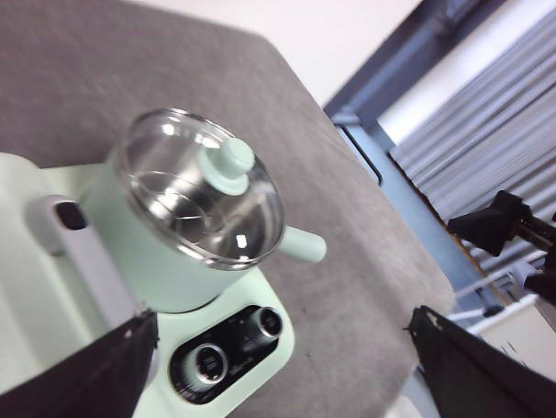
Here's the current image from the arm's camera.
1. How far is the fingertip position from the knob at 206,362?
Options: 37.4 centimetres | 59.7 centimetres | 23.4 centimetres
23.4 centimetres
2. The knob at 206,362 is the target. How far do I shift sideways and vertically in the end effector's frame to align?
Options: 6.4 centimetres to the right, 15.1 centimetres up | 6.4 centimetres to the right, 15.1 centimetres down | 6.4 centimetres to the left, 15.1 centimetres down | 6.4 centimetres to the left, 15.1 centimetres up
6.4 centimetres to the left, 15.1 centimetres down
